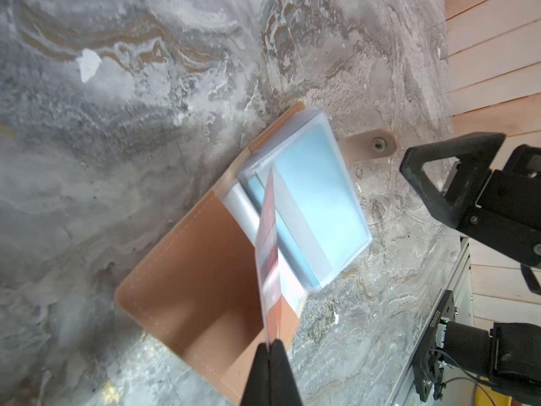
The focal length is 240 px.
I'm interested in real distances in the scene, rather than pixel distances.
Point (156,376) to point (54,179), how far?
9.1 centimeters
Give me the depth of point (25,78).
8.7 centimeters
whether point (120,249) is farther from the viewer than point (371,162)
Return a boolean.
False
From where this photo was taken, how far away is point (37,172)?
8.8 centimeters
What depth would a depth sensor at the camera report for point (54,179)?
9.1 centimeters
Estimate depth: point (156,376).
11.1 centimeters
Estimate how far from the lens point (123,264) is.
10.4 centimeters
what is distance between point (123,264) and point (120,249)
0.6 centimeters
